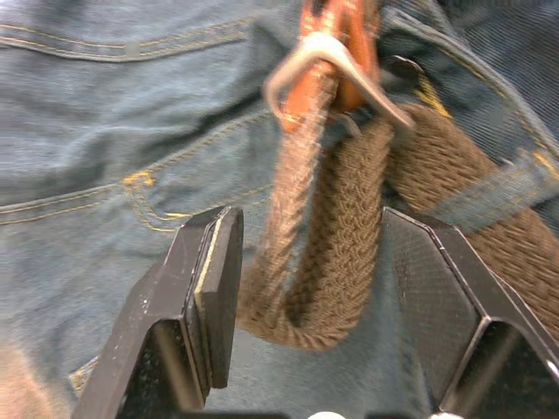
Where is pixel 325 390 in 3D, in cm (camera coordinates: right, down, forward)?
(2.0, 7.8, 14.5)

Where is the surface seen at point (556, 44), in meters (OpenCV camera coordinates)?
(0.095, -0.055, 0.116)

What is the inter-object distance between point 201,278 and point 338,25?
0.277 feet

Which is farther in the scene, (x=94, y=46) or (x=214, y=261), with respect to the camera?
(x=94, y=46)

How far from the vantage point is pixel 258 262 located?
111 millimetres

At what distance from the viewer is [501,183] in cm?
10.3

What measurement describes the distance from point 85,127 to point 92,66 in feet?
0.12

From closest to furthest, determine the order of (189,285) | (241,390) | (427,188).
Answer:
(189,285) → (427,188) → (241,390)

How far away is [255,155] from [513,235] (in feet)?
0.35

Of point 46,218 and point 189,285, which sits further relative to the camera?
point 46,218

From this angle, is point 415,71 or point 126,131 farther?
point 126,131

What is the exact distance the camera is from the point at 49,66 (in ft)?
0.60

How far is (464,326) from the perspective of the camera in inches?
2.48

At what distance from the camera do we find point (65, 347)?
6.98 inches

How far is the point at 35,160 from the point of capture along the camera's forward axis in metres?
0.18

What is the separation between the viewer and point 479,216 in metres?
0.10

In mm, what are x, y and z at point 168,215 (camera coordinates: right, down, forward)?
(-55, 4, 175)

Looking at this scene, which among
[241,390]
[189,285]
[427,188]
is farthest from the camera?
[241,390]

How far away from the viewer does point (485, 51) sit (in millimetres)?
124

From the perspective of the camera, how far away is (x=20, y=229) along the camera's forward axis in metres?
0.18

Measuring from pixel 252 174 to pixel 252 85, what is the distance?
0.04m

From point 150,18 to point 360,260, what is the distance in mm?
184

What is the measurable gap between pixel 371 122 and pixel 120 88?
151 millimetres
